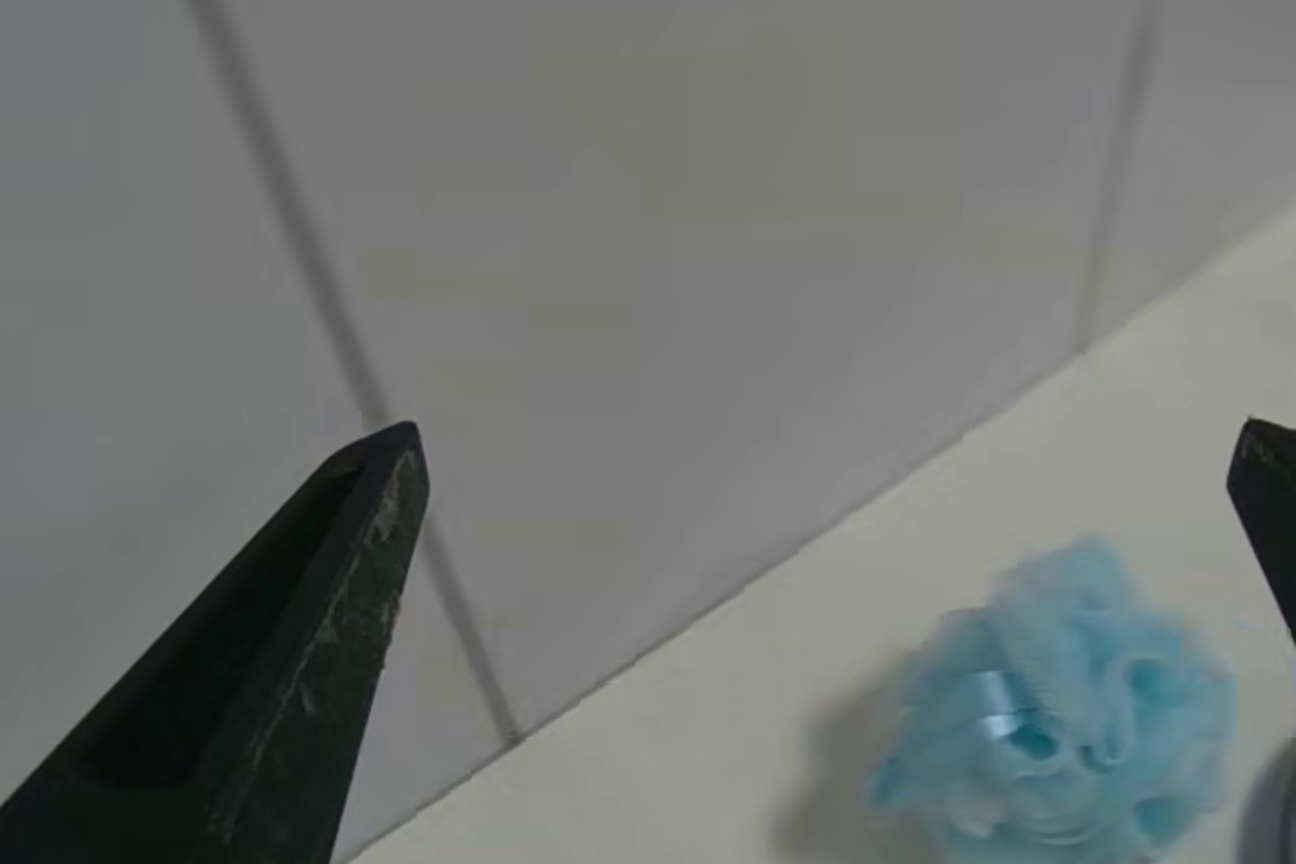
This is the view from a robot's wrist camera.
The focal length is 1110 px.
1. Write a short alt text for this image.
Dark gripper fingers near a light blue bath pouf on a pale surface.
2. What would you say the width of the pouf at (1056, 723) is, in centimetres? Tell me briefly.
In reality, the pouf at (1056, 723) is 12.7 cm wide.
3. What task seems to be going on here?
The open gripper seems to be moving to pick up, or having just let go of, the blue mesh pouf.
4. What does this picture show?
A light blue mesh bath pouf sits on a pale surface next to a grey tiled area, with two dark gripper fingers reaching in from the left and right.
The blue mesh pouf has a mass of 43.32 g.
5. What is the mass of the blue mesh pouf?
The blue mesh pouf has a mass of 43.32 g.
